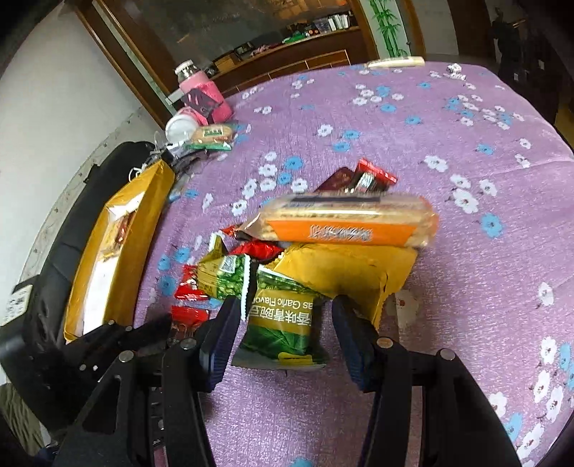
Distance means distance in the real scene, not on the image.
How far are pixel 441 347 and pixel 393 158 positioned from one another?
0.17m

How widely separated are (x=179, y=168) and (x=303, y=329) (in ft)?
1.22

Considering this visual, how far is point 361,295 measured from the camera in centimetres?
10.9

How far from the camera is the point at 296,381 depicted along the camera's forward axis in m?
0.12

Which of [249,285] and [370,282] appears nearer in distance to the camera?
[370,282]

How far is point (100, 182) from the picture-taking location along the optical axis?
94.5cm

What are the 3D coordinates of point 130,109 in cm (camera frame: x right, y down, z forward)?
(-125.1, -106.1, 119.4)

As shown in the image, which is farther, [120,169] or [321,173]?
[120,169]

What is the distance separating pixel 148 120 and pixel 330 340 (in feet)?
6.62

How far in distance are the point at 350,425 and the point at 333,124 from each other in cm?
31.4

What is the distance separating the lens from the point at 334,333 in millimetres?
128

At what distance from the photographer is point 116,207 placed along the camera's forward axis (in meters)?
0.40

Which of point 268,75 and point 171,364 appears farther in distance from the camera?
point 268,75

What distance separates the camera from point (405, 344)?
10.5 cm

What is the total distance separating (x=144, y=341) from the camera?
14.4cm

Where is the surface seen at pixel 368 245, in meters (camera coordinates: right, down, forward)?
(0.046, 0.002, 0.118)

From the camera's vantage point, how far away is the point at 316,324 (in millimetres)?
135

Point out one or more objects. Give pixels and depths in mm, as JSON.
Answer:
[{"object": "orange cracker pack", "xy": [344, 221], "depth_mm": 116}, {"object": "yellow bag", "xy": [344, 273], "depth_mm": 116}, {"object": "green garlic-flavour packet", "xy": [280, 323], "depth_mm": 118}]
